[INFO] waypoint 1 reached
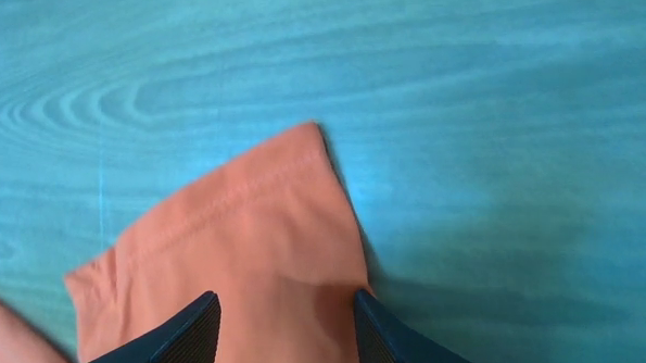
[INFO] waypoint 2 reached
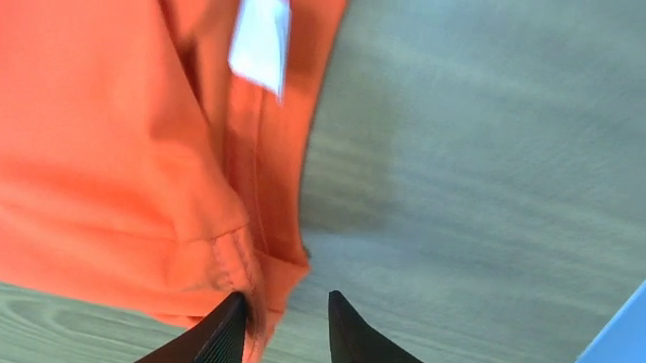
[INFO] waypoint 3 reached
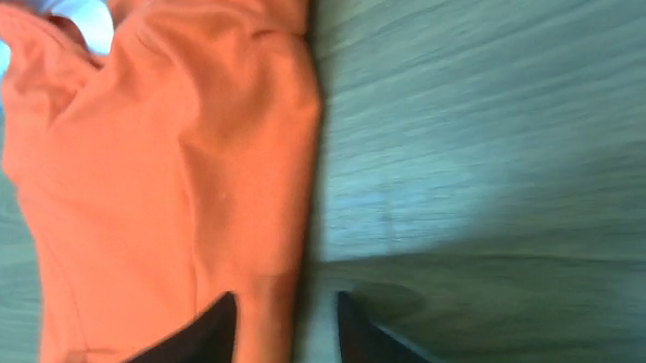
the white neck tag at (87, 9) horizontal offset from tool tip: Left by 4 in.
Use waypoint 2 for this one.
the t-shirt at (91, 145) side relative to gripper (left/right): Left.
